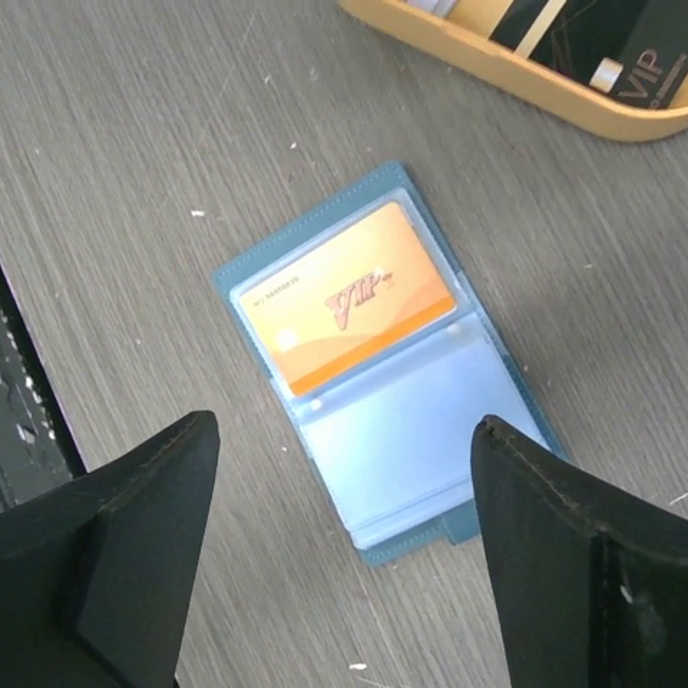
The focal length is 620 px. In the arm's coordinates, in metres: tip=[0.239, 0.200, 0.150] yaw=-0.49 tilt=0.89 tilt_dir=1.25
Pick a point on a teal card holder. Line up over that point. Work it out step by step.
Teal card holder: at (387, 419)
Spot straight below the gripper: (400, 391)
Gap right in the image ≈ -0.005 m
Gap up in the image ≈ -0.012 m
Image right, in the arm's axes = (cos(yaw), sin(yaw)) = (cos(-0.49), sin(-0.49)) = (0.882, -0.471)
Image up, in the arm's axes = (-sin(yaw), cos(yaw)) = (0.471, 0.882)
Move = gap right × image right + gap up × image up = -0.005 × (0.882, -0.471) + (-0.012) × (0.471, 0.882) = (-0.010, -0.008) m
Goal = tip + move = (0.239, 0.200) + (-0.010, -0.008) = (0.229, 0.192) m
Length of the move = √((-0.010)² + (-0.008)²) = 0.013 m
Lined up before moving (within 0.02 m)? 0.013 < 0.02, so yes
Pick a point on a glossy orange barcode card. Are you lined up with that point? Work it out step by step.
Glossy orange barcode card: at (361, 293)
Spot straight below the gripper: (400, 391)
Gap right in the image ≈ -0.017 m
Gap up in the image ≈ 0.043 m
Image right, in the arm's axes = (cos(yaw), sin(yaw)) = (cos(-0.49), sin(-0.49)) = (0.882, -0.471)
Image up, in the arm's axes = (-sin(yaw), cos(yaw)) = (0.471, 0.882)
Move = gap right × image right + gap up × image up = -0.017 × (0.882, -0.471) + 0.043 × (0.471, 0.882) = (0.005, 0.046) m
Goal = tip + move = (0.239, 0.200) + (0.005, 0.046) = (0.244, 0.246) m
Length of the move = √(0.005² + 0.046²) = 0.046 m
Lined up (within 0.02 m)? 0.046 ≥ 0.02, so no
